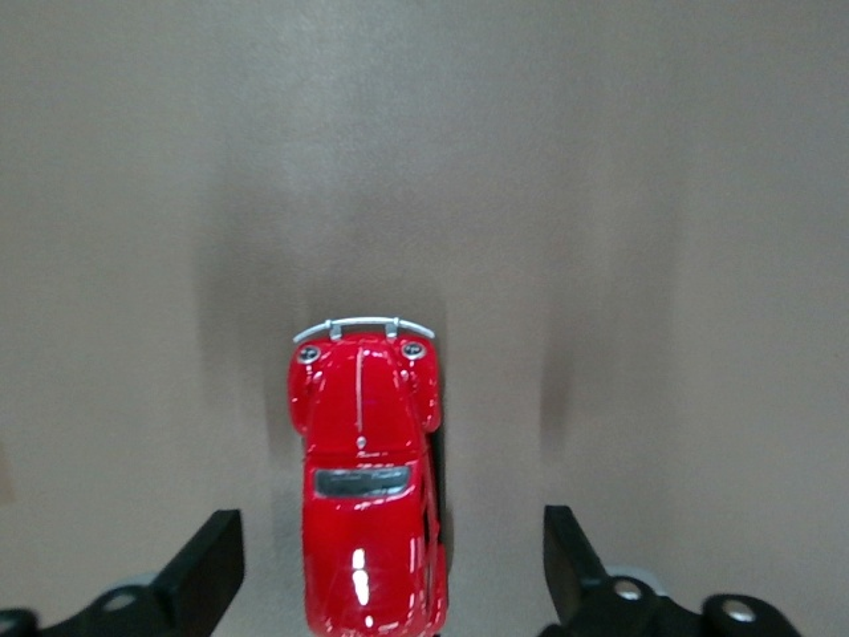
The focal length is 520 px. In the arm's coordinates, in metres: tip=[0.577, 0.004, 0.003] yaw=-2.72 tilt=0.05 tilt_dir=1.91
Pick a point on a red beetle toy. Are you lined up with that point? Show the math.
Red beetle toy: pixel (366, 465)
Going straight down, the gripper lands at: (396, 518)
Offset right in the picture ≈ -0.006 m
Offset up in the picture ≈ 0.025 m
Picture right, in the arm's axes = (cos(yaw), sin(yaw)) = (cos(-2.72), sin(-2.72)) = (-0.912, -0.409)
Picture up, in the arm's axes = (-sin(yaw), cos(yaw)) = (0.409, -0.912)
Move = offset right · picture right + offset up · picture up = -0.006 · (-0.912, -0.409) + 0.025 · (0.409, -0.912) = (0.016, -0.020) m
New position = tip + move = (0.577, 0.004) + (0.016, -0.020) = (0.593, -0.016) m
Distance to move = √(0.016² + (-0.020)²) = 0.026 m
Lined up (within 0.02 m)? 0.026 ≥ 0.02, so no
